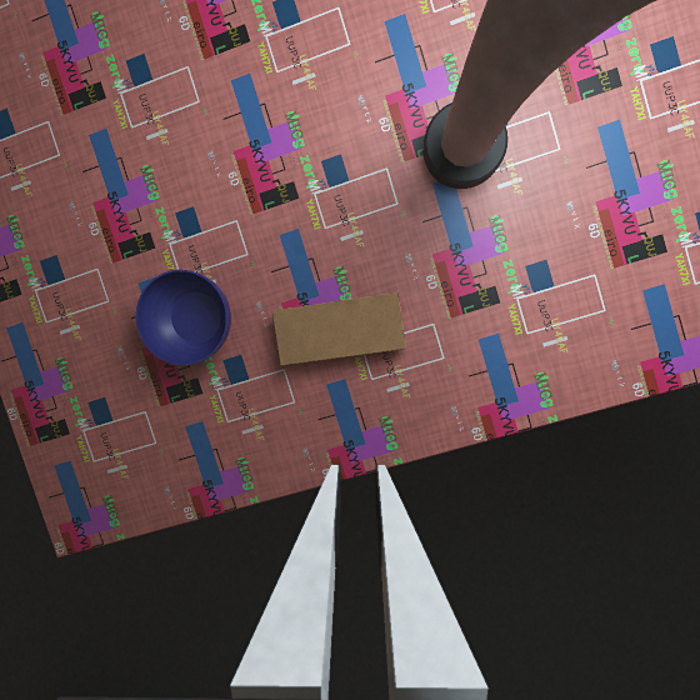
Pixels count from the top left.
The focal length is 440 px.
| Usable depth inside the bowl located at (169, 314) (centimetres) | 3.8 |
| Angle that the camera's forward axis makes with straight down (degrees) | 7 |
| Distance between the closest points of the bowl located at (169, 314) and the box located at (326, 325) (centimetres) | 4.7 |
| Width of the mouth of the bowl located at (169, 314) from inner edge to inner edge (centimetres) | 10.4 |
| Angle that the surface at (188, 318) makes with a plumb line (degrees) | 90 |
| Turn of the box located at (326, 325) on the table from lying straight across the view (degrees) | 8 |
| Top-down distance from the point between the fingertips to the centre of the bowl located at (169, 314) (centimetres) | 23.1 |
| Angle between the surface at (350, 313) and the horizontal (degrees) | 0 |
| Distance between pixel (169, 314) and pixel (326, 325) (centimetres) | 19.7 |
